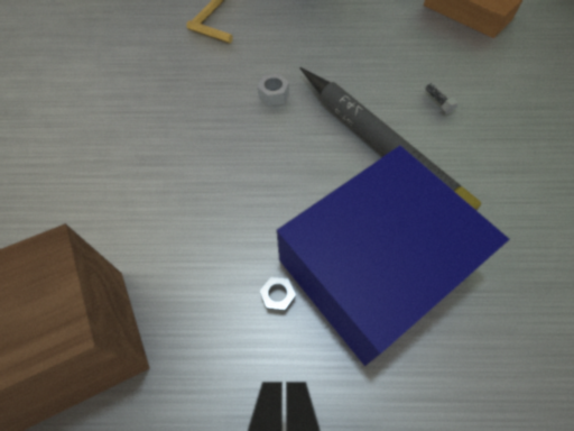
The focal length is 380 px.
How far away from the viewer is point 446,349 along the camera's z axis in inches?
5.99

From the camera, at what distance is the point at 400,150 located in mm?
162

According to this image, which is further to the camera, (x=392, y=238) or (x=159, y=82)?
(x=159, y=82)

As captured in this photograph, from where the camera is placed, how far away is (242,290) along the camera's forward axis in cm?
16.5

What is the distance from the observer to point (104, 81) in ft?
0.755

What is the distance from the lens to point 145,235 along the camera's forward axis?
17.9cm

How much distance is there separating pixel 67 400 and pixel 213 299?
6.2cm

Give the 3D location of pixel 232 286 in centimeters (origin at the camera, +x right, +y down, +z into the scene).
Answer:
(-2.4, 3.1, 16.6)

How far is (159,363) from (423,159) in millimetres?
149

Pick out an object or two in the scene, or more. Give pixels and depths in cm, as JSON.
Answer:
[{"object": "marker", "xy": [378, 129], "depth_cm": 19.3}, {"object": "bolt", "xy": [442, 99], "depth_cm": 21.1}, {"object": "block", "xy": [385, 250], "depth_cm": 13.9}, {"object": "nut", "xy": [274, 285], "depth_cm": 16.1}]

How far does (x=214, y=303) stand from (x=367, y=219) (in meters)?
0.074

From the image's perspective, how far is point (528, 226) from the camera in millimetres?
178

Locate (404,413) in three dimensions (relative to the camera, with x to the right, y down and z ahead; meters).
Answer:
(0.044, 0.074, 0.141)

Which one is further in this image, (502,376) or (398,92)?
(398,92)

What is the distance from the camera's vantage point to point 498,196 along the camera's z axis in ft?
0.611

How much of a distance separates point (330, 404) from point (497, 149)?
15.4 cm

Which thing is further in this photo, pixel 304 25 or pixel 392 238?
pixel 304 25

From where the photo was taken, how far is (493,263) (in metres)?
0.170
